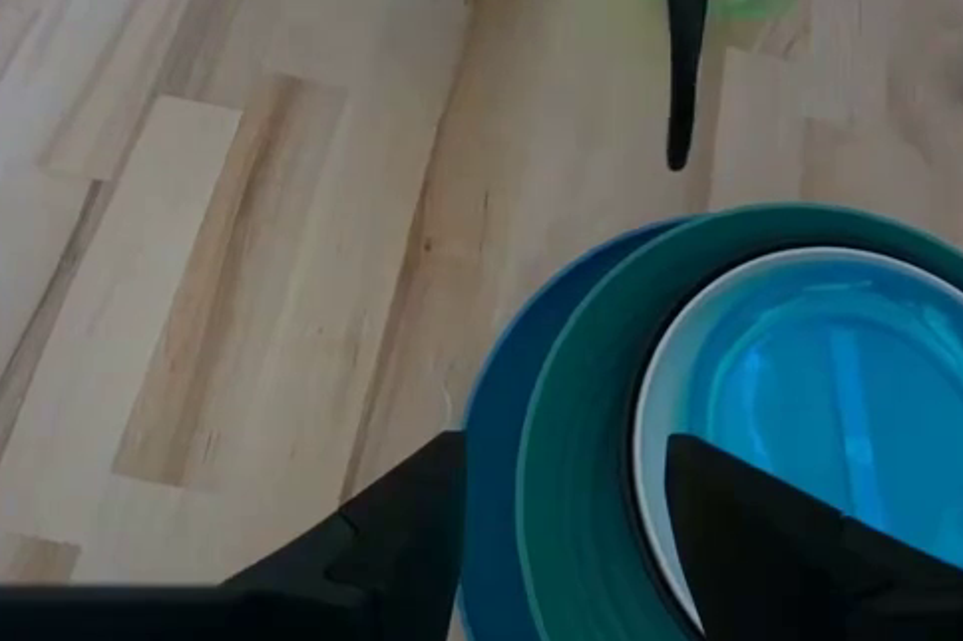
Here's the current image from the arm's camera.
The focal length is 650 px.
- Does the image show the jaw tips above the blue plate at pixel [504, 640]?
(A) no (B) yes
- B
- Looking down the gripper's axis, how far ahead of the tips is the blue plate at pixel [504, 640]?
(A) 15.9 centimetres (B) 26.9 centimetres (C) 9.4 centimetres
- C
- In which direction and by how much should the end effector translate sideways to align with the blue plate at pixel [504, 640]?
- 1.5 centimetres to the left
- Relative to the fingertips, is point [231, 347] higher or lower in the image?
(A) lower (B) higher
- B
